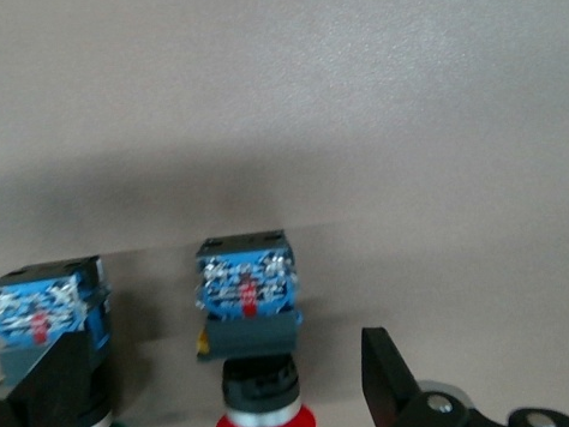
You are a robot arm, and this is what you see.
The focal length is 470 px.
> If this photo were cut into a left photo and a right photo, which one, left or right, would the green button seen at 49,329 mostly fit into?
Left.
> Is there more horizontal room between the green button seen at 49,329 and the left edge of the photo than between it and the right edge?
No.
